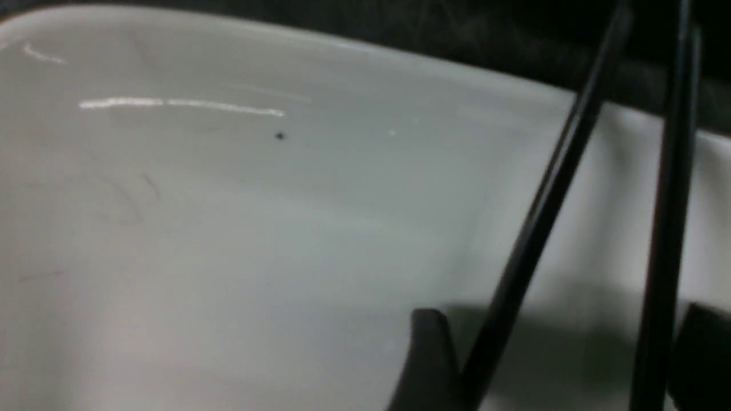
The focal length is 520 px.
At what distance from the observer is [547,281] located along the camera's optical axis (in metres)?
0.12

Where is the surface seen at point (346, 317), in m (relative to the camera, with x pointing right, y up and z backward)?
(-0.007, -0.024, -0.120)

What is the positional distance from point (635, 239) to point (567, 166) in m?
0.02

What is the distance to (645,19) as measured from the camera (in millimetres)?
99

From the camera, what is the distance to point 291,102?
10.7 cm

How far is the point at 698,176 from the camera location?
0.11m

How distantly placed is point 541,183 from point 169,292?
3.46 inches

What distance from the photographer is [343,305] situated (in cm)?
12.0

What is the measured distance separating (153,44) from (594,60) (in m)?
0.09

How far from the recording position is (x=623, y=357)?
11.8cm

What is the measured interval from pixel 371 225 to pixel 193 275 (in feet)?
0.14

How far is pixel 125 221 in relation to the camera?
0.12m

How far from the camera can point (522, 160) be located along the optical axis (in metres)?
0.11

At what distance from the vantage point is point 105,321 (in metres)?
0.12

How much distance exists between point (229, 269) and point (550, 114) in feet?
0.25

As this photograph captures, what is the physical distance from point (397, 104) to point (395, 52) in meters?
0.01

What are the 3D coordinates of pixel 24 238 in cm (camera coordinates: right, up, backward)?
(-8.0, -0.5, -11.8)

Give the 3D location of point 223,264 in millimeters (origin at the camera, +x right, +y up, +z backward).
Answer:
(-35, -11, -119)
